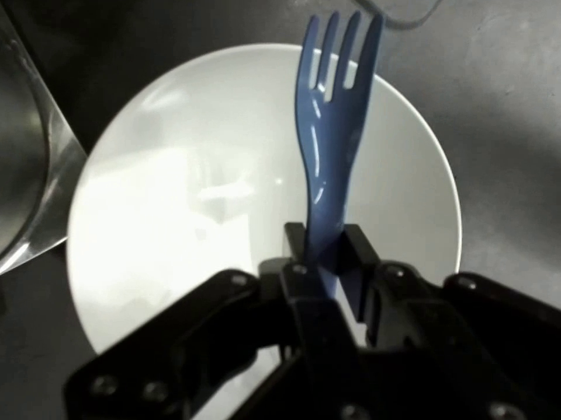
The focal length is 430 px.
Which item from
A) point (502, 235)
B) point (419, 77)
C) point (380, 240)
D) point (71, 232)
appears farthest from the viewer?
point (502, 235)

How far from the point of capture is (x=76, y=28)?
0.785ft

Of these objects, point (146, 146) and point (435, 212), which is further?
point (435, 212)

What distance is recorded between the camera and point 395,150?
23.3 cm

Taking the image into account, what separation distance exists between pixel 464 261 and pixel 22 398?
29.8cm

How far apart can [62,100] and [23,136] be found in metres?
0.046

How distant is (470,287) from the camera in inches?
4.82

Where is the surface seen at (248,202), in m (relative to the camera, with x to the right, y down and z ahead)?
(-0.020, -0.005, 0.260)

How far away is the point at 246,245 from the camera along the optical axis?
0.867 feet

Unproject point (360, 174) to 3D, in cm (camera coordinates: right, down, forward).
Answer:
(4.6, -2.1, 25.2)

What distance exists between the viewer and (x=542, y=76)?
30.3cm

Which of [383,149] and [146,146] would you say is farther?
[383,149]

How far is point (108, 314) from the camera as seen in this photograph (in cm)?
19.6

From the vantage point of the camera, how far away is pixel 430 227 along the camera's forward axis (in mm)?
241

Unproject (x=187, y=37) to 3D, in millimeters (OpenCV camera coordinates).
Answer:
(-56, -103, 252)

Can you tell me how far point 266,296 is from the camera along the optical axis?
0.123 metres

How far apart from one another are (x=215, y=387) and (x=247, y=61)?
143 mm

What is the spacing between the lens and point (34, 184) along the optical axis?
22.3cm

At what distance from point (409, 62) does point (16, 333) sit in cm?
29.7

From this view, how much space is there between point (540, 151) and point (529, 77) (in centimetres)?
5.1

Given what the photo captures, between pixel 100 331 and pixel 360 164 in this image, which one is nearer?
pixel 100 331

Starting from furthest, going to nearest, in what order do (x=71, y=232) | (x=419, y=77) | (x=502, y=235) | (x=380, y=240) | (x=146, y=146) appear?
(x=502, y=235), (x=419, y=77), (x=380, y=240), (x=146, y=146), (x=71, y=232)

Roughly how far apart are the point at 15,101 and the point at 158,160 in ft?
0.249
